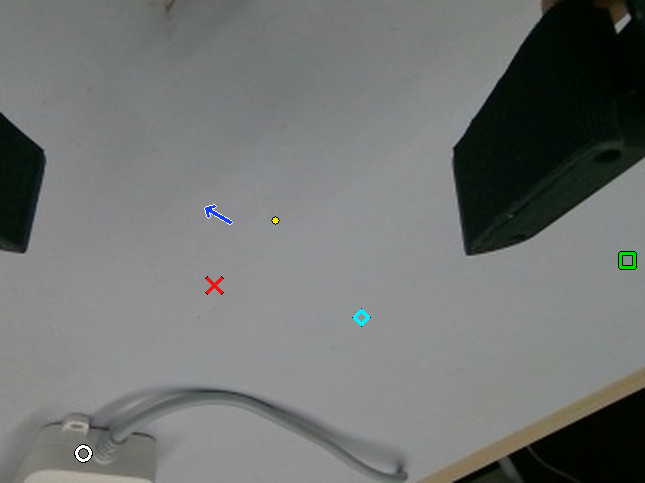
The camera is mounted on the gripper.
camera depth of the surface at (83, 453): 227 millimetres
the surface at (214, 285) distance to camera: 202 millimetres
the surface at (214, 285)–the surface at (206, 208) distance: 42 millimetres
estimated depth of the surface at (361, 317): 241 millimetres
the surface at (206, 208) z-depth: 177 millimetres
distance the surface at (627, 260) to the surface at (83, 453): 325 millimetres
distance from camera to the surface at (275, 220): 189 millimetres
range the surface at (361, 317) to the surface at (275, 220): 83 millimetres
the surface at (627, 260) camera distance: 266 millimetres
